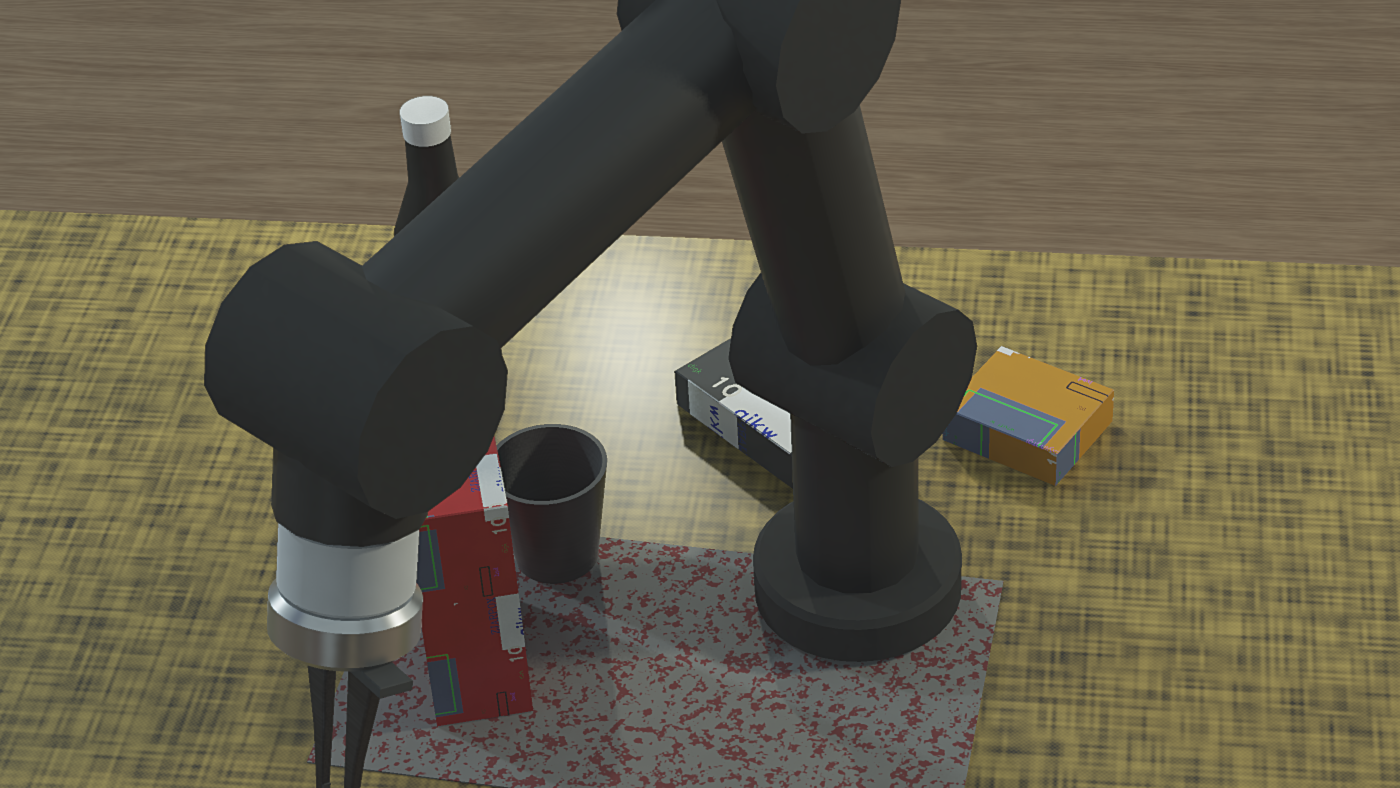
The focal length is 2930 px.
So how far away from us is the spot at pixel (1031, 394) in this picture?
(a) 190 cm (b) 403 cm (c) 856 cm
(a) 190 cm
Where along the depth axis is the box at pixel (1030, 415), counting from the camera?
(a) 188 cm (b) 86 cm
(a) 188 cm
Straight-line distance, the spot at pixel (742, 704) to the box at pixel (1030, 415)?
(a) 29 cm (b) 62 cm (c) 133 cm (d) 285 cm
(a) 29 cm
Depth to the spot at pixel (941, 339), please.
(a) 341 cm (b) 165 cm (c) 237 cm
(b) 165 cm
How much is the distance from the cup at pixel (554, 499) to the spot at pixel (446, 565)?
(a) 30 cm (b) 20 cm
(b) 20 cm
